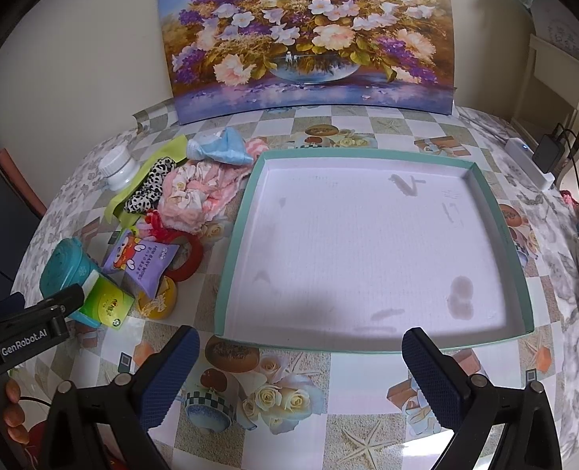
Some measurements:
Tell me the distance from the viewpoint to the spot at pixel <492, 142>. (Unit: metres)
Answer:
0.321 metres.
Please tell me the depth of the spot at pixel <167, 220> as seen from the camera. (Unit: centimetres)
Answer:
25.1 centimetres.
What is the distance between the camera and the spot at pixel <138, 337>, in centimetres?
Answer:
21.2 centimetres.
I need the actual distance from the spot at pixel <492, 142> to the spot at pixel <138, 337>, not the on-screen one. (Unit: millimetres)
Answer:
637 millimetres.
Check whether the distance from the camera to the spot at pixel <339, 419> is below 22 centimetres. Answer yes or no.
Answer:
Yes.
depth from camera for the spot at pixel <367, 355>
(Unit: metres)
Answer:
0.176 metres.
